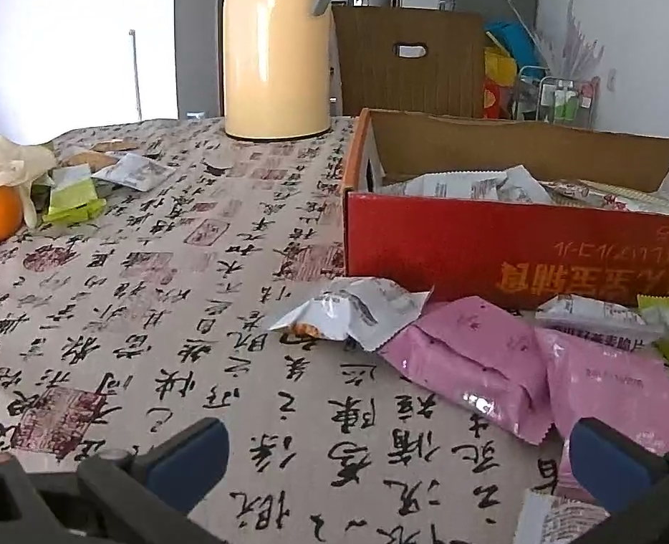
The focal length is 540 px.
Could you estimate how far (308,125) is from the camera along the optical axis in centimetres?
65.2

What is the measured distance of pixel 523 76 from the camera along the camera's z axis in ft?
7.33

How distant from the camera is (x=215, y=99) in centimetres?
335.7

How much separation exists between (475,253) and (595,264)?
72 mm

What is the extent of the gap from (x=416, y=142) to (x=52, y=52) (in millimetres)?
2930

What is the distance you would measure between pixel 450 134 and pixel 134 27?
2.63 m

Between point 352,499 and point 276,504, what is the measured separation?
0.095 ft

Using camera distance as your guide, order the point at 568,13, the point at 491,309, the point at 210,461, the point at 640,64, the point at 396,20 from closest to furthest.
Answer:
1. the point at 210,461
2. the point at 491,309
3. the point at 396,20
4. the point at 640,64
5. the point at 568,13

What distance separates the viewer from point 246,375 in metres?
0.26

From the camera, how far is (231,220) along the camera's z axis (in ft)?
1.40

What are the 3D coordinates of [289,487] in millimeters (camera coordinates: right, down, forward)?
(-19, 83, 196)

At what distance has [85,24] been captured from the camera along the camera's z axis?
8.193ft

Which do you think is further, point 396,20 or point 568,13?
point 568,13

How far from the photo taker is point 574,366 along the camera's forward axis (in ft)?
0.67

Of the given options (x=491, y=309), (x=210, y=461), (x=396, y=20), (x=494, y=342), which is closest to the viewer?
(x=210, y=461)

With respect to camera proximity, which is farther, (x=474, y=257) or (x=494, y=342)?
(x=474, y=257)

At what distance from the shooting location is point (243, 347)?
277mm

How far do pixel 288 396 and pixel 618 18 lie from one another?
2064 millimetres

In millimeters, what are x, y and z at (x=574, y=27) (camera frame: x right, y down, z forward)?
(1092, -1168, 2148)

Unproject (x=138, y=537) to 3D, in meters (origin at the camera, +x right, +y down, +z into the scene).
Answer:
(-0.030, 0.039, 0.069)

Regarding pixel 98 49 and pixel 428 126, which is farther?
pixel 98 49

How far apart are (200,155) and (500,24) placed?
253.9 cm

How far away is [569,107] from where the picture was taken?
1880 mm
